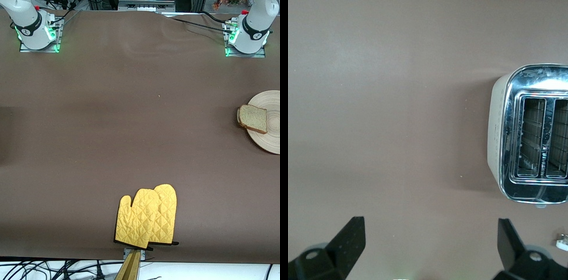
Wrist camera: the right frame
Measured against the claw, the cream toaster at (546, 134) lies right.
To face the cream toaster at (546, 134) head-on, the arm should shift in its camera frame up.
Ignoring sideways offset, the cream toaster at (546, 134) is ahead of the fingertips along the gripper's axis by 23.9 centimetres.
